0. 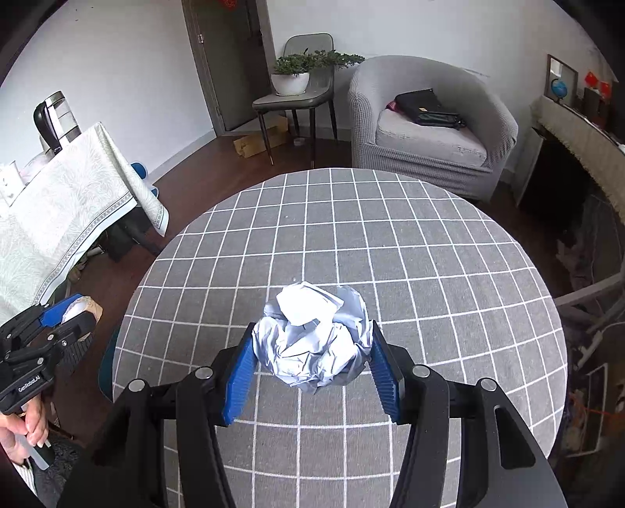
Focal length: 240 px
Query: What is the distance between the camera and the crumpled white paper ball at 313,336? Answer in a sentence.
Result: The depth is 0.09 m.
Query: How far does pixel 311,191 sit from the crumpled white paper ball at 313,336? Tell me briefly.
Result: Just about 0.25 m.
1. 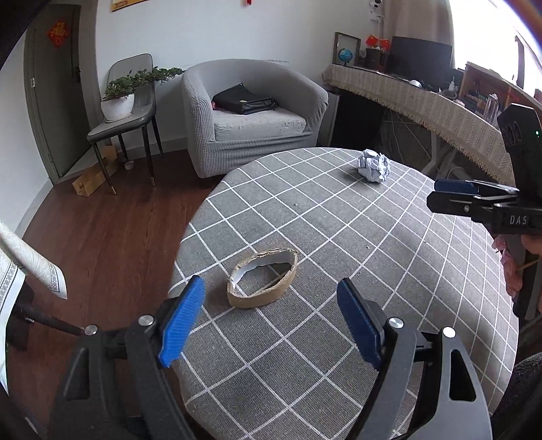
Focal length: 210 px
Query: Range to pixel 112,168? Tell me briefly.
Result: Somewhere near 1.19 m.
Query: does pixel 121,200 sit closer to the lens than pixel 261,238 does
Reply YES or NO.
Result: NO.
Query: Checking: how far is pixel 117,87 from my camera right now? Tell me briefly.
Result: Close to 0.69 m.
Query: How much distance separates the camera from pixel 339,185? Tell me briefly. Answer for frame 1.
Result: Close to 0.27 m.
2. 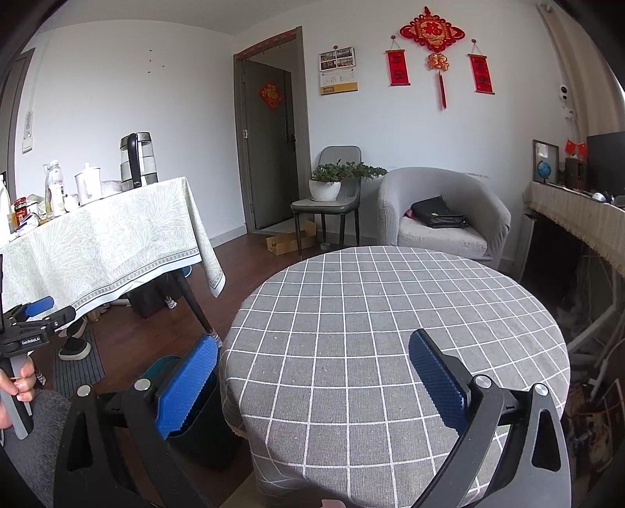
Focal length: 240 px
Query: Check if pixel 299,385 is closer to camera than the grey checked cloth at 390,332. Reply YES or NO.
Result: YES.
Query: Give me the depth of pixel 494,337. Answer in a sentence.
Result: The depth is 0.22 m.
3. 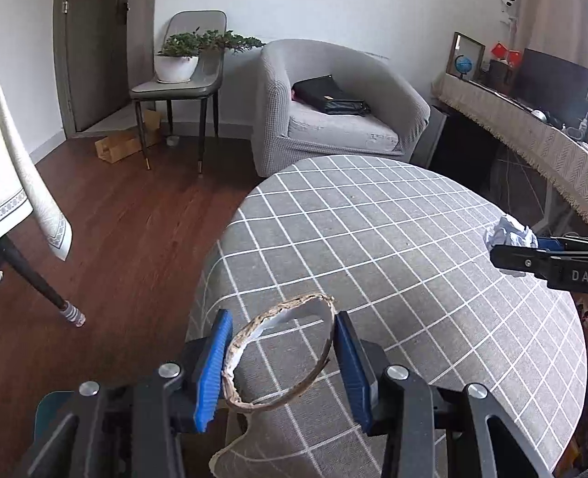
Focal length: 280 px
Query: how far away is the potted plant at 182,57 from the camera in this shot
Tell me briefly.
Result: About 1.04 m from the camera.
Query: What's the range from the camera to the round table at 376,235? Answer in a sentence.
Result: The camera is 0.29 m from the round table at 376,235.
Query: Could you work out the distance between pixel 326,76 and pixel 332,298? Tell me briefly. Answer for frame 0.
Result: About 1.51 m.
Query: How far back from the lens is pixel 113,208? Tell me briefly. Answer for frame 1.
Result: Roughly 0.96 m from the viewpoint.
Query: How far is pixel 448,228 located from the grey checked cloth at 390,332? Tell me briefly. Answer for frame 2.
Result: Approximately 1.11 m.
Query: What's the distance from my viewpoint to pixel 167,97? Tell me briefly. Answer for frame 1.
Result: About 1.10 m.
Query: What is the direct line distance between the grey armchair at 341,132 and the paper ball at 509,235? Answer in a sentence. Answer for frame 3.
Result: I get 0.96 m.
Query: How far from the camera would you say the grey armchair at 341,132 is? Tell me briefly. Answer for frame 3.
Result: 1.04 m from the camera.
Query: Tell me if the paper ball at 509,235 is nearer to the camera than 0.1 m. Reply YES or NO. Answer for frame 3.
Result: NO.
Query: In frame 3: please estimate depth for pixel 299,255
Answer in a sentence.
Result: The depth is 0.25 m.
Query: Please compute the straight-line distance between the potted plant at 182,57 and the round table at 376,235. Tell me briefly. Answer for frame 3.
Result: Approximately 1.28 m.
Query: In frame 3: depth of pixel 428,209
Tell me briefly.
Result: Around 0.35 m.
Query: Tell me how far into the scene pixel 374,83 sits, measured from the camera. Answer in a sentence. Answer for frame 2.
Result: I'd say 1.37 m.
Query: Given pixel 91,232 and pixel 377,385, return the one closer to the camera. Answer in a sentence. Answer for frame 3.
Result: Pixel 377,385 is nearer.
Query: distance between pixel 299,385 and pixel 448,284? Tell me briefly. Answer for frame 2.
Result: ~0.29 m
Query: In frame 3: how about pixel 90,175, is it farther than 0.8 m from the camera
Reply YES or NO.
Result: YES.
